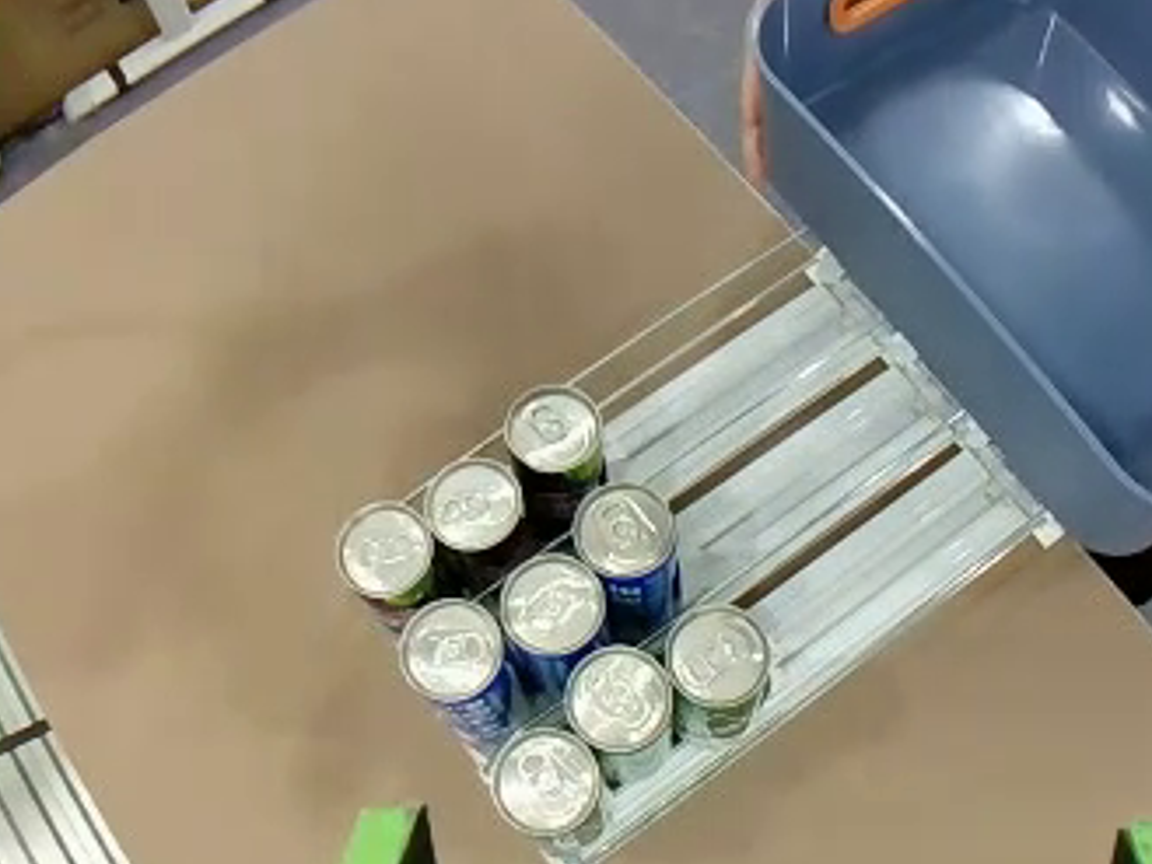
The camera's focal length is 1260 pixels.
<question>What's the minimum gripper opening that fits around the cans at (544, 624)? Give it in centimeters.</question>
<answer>5.0 centimeters</answer>
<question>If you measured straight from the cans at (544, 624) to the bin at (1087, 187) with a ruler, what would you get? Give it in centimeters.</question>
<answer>35.4 centimeters</answer>
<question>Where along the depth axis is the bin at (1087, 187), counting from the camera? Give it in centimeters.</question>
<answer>62.5 centimeters</answer>
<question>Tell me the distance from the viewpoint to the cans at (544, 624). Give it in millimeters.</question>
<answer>608 millimeters</answer>
